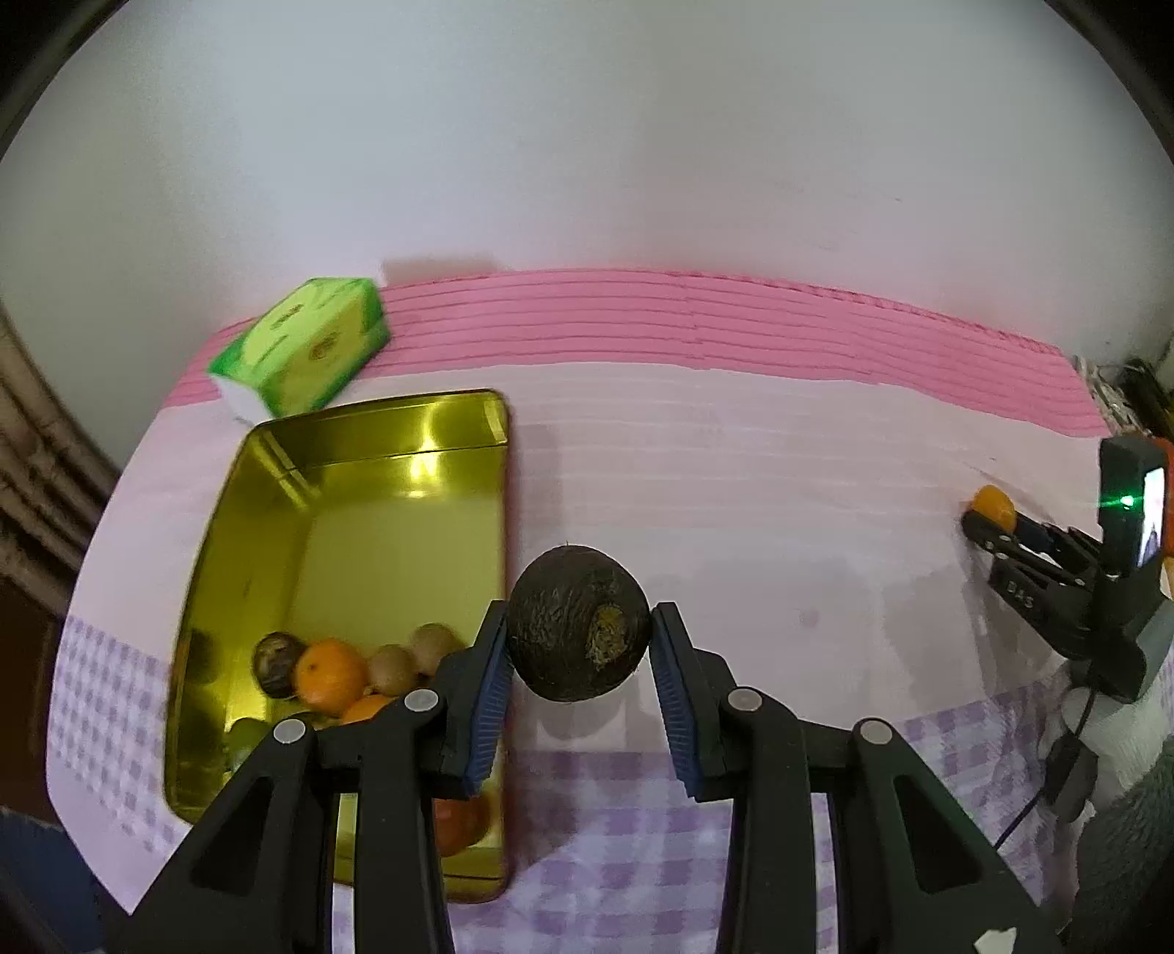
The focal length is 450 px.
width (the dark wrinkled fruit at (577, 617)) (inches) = 1.4
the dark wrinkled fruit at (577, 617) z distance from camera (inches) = 3.9
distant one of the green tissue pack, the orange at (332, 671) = green tissue pack
